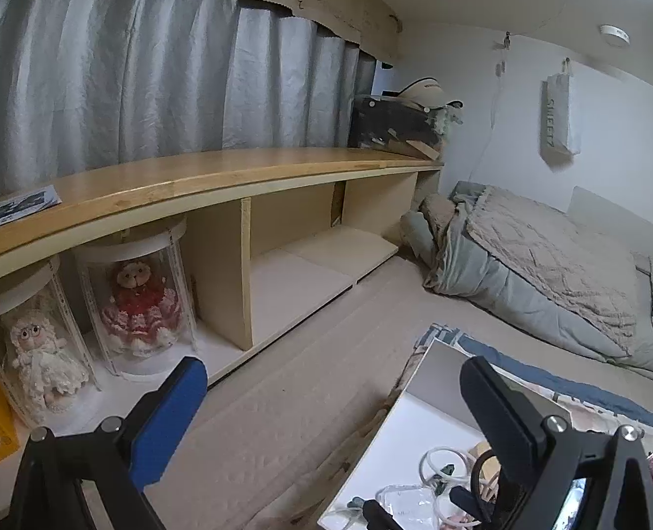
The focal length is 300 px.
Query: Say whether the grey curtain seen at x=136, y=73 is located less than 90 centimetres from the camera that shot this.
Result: Yes
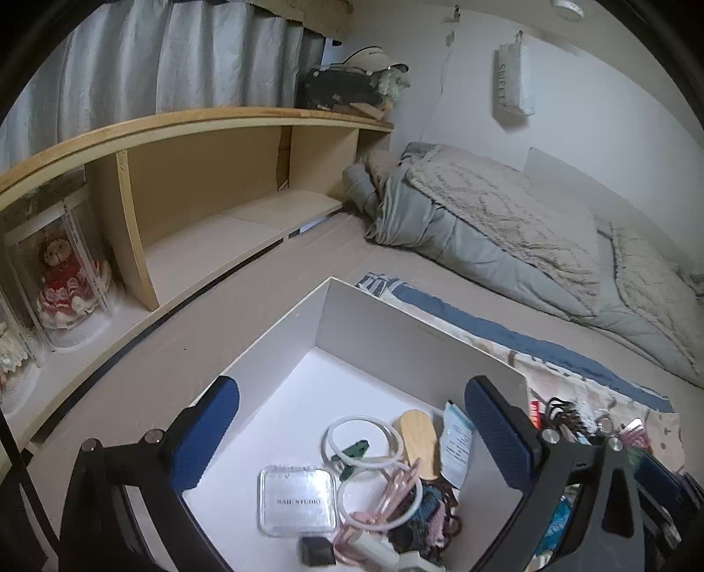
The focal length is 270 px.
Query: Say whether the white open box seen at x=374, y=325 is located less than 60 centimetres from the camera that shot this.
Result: Yes
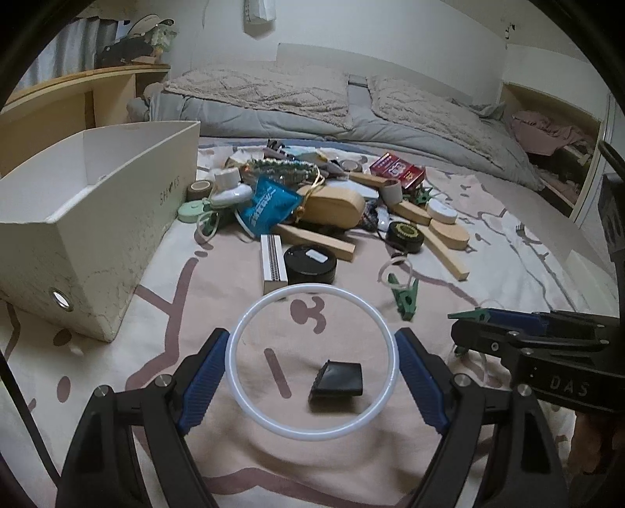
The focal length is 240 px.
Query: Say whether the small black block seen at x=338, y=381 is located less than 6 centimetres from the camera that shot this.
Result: No
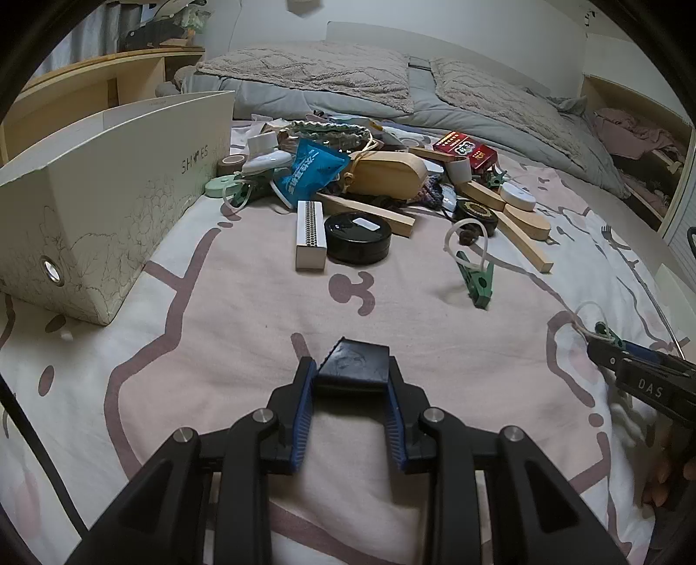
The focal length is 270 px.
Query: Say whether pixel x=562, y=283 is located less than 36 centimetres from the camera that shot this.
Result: Yes
